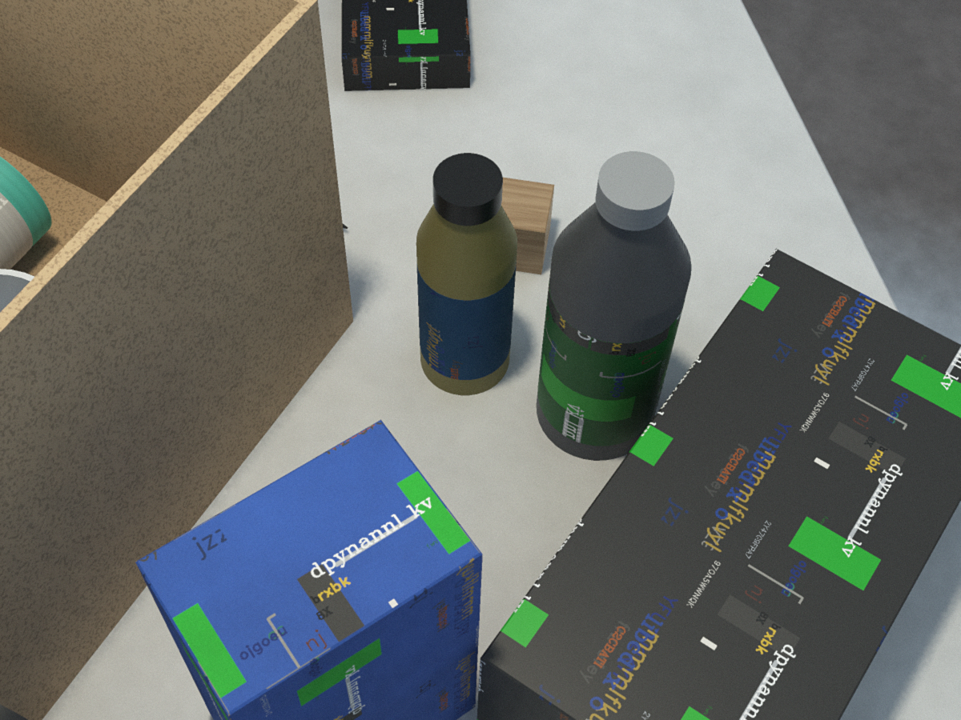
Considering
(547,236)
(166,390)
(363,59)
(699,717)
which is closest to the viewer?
(699,717)

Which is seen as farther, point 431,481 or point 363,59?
point 363,59

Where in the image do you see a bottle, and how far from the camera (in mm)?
(466, 278), 586 mm

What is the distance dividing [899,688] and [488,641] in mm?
186

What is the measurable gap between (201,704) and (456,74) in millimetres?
388

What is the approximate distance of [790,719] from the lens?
495 millimetres

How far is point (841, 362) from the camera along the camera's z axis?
1.906 feet

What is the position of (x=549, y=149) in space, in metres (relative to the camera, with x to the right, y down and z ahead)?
(0.040, -0.121, 0.760)

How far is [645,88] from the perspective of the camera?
78.8 cm

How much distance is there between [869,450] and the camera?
21.95 inches

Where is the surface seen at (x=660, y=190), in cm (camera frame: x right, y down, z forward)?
(7.0, -6.6, 51.6)

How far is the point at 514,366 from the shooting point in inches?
26.78

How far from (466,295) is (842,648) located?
0.723 feet

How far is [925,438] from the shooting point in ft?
1.84

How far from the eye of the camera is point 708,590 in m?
0.52

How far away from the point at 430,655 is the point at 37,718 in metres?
0.20

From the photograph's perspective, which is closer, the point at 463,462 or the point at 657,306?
the point at 657,306

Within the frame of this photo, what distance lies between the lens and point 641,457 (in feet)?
1.82
